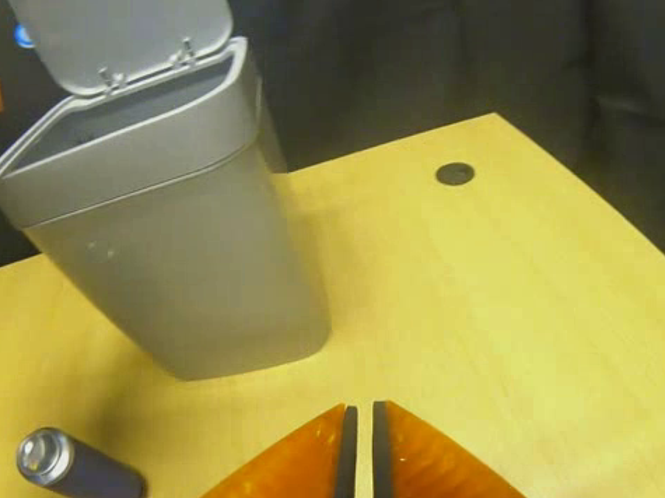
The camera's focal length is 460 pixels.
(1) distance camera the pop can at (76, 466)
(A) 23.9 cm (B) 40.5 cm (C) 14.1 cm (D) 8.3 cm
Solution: A
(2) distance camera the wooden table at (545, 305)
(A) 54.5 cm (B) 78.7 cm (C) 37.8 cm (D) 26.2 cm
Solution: C
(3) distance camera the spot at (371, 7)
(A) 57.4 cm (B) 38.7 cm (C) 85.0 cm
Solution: A
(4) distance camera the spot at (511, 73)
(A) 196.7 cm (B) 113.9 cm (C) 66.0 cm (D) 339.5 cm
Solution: C
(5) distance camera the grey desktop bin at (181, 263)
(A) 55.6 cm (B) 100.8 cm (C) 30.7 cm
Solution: C
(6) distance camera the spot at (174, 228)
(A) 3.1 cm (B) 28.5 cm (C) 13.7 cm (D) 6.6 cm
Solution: B
